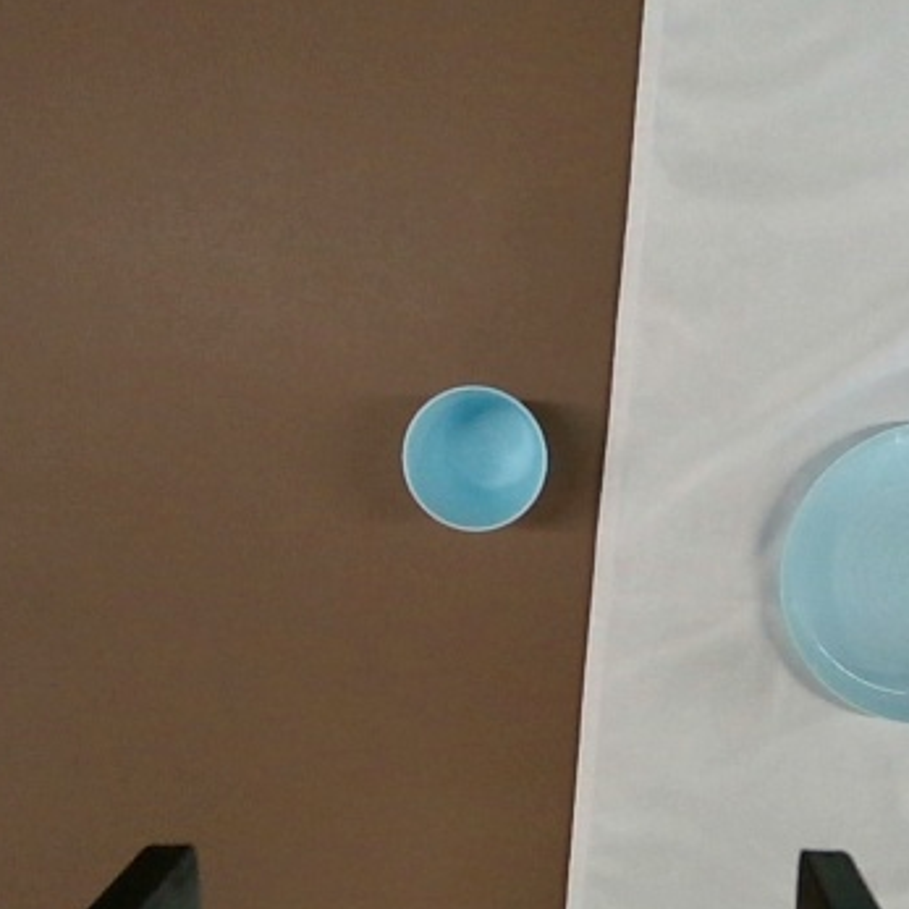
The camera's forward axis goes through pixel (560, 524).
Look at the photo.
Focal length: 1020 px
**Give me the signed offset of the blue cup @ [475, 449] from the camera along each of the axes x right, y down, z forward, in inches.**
(-2.0, -1.8, 24.1)

